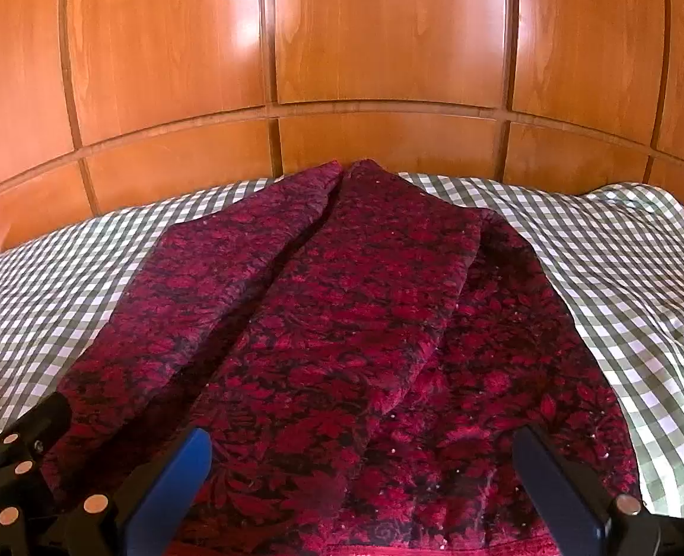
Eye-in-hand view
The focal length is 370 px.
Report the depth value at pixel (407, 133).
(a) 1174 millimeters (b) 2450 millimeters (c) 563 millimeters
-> c
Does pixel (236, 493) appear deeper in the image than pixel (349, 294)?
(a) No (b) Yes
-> a
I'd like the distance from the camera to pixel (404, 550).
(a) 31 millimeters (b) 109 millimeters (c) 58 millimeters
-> b
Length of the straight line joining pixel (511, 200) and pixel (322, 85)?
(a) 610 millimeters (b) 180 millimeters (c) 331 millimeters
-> c
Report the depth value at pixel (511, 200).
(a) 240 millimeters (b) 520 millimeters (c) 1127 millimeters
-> b
